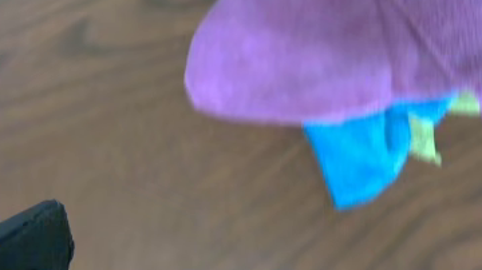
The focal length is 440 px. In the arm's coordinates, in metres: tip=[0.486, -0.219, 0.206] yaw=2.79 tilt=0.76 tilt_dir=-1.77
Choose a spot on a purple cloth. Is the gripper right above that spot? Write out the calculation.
Purple cloth: at (376, 8)
Going straight down, the gripper lands at: (320, 229)
Gap right in the picture ≈ 0.039 m
Gap up in the picture ≈ 0.124 m
Picture right, in the arm's axes = (cos(yaw), sin(yaw)) = (cos(2.79), sin(2.79)) = (-0.939, 0.344)
Picture up, in the arm's axes = (-sin(yaw), cos(yaw)) = (-0.344, -0.939)
Move = gap right * picture right + gap up * picture up = 0.039 * (-0.939, 0.344) + 0.124 * (-0.344, -0.939) = (-0.079, -0.103) m
New position = tip + move = (0.486, -0.219) + (-0.079, -0.103) = (0.407, -0.322) m
Distance to move = sqrt((-0.079)^2 + (-0.103)^2) = 0.130 m
Lined up (within 0.02 m)? 0.130 >= 0.02, so no
